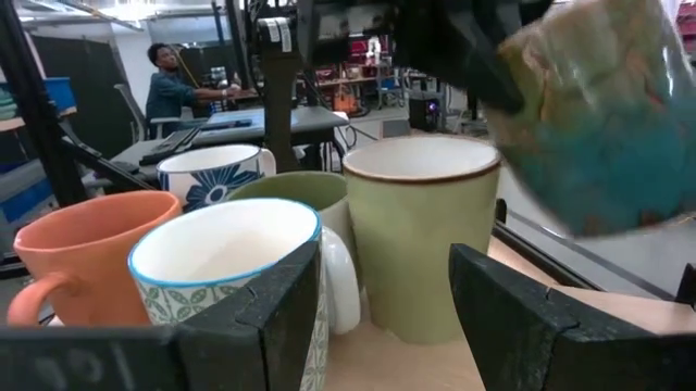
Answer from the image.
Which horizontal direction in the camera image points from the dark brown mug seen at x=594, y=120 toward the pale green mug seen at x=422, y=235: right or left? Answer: Left
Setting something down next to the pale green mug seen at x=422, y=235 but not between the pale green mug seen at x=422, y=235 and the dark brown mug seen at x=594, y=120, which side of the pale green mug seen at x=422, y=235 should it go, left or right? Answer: Left
